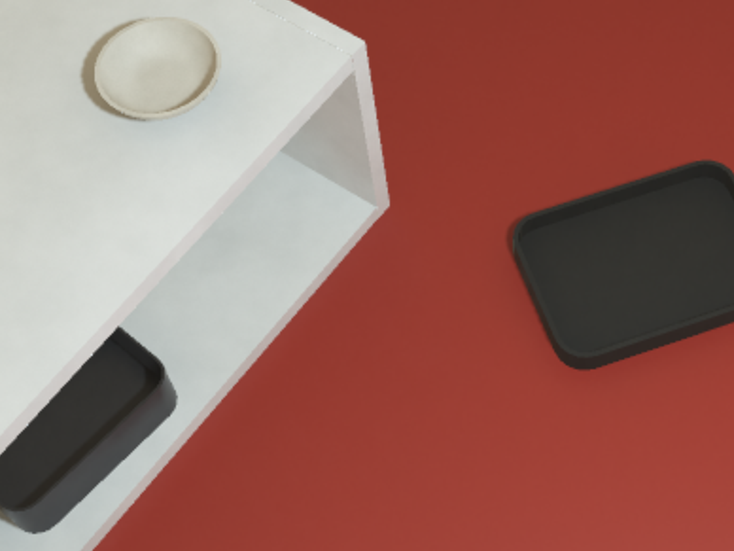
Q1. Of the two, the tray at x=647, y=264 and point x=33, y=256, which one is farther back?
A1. the tray at x=647, y=264

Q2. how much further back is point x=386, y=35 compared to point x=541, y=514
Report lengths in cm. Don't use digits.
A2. twenty-four centimetres

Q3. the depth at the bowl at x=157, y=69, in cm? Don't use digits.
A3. ninety-nine centimetres

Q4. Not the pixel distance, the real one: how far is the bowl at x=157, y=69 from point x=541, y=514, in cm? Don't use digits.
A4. forty centimetres

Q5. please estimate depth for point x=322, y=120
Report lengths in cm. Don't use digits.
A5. one hundred eight centimetres

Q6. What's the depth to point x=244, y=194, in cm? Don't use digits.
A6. one hundred fifteen centimetres

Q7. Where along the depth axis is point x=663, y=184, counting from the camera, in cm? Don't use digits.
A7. one hundred thirteen centimetres

